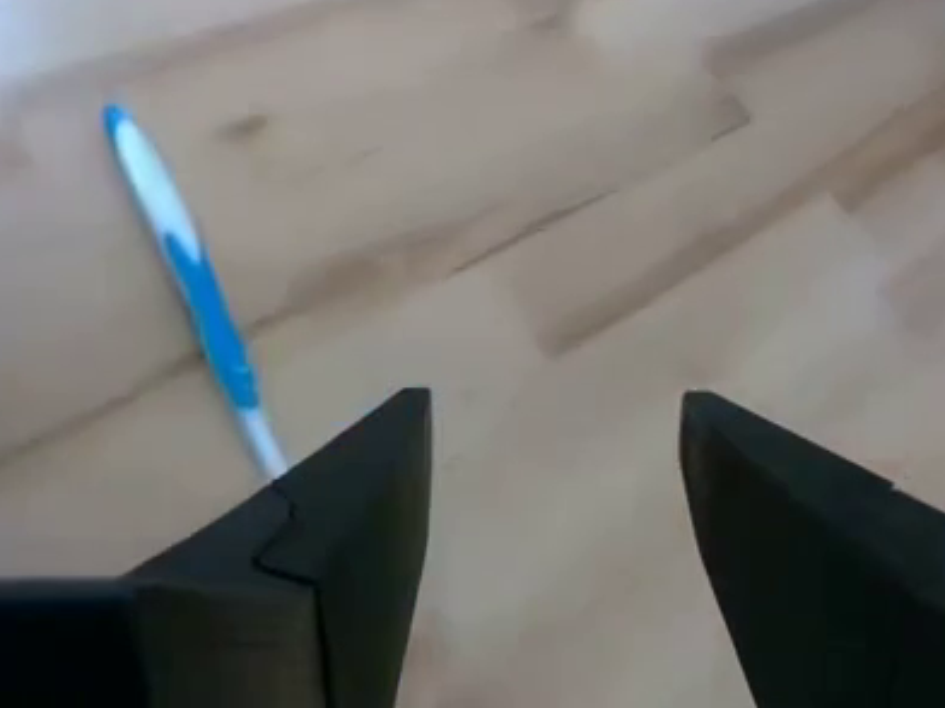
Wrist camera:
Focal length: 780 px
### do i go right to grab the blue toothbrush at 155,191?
nope

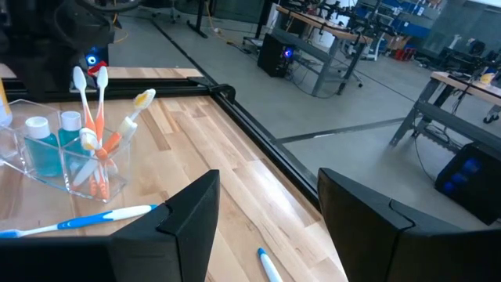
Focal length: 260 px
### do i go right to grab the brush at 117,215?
nope

